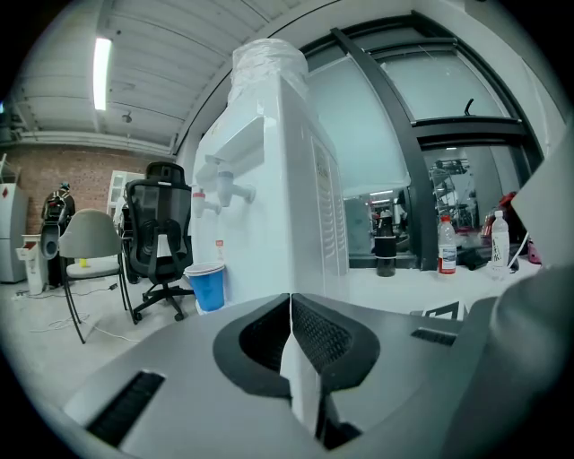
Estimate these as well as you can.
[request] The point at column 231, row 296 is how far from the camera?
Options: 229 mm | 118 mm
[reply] 229 mm
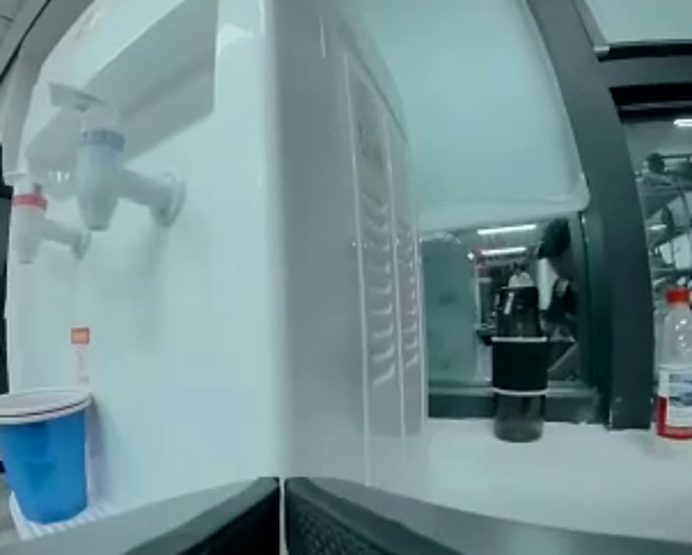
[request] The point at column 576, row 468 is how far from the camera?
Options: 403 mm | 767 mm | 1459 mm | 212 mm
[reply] 403 mm
